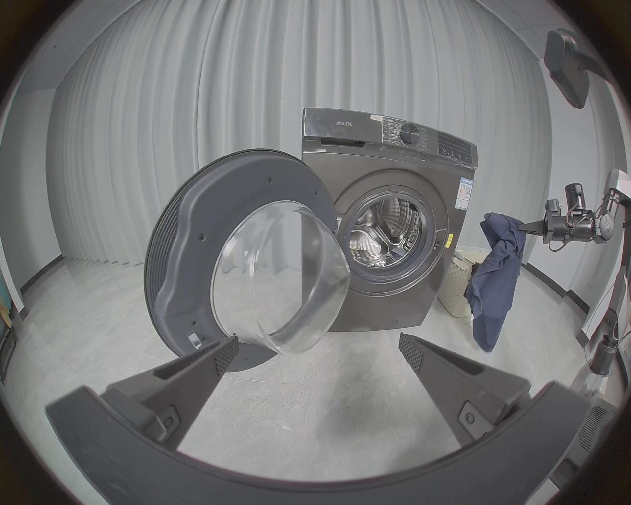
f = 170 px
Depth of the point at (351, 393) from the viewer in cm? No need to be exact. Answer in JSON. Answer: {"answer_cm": 49}
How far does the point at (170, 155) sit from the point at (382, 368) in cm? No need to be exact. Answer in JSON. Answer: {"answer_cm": 157}
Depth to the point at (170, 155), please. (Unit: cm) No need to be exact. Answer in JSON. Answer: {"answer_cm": 75}
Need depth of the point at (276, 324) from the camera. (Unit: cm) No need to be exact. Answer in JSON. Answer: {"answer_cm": 37}
